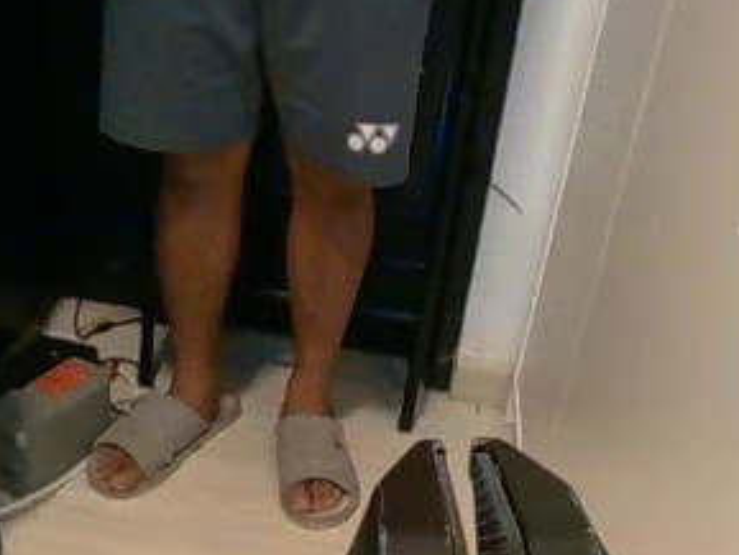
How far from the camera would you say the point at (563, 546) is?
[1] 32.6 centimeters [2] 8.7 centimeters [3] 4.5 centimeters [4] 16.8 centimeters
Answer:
2
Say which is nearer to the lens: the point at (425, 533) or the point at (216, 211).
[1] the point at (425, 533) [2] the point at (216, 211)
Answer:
1
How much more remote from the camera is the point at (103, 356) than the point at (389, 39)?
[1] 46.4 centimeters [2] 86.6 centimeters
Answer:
1
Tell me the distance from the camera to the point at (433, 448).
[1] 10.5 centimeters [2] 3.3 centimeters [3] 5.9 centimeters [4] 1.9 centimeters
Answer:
1
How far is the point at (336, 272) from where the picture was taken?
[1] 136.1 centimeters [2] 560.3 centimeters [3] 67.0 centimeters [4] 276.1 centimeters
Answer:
1
